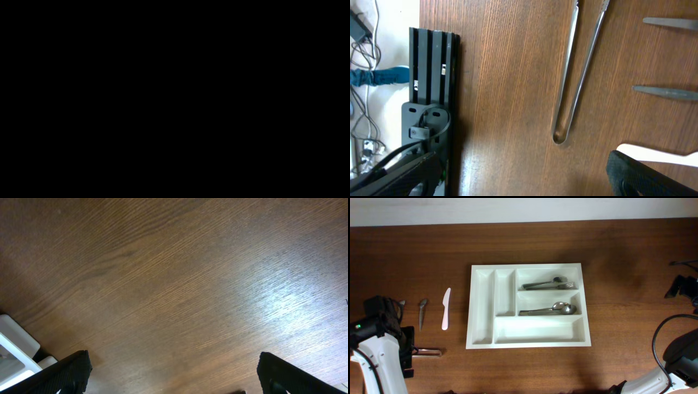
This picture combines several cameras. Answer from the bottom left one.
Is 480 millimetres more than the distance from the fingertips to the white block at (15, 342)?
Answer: Yes.
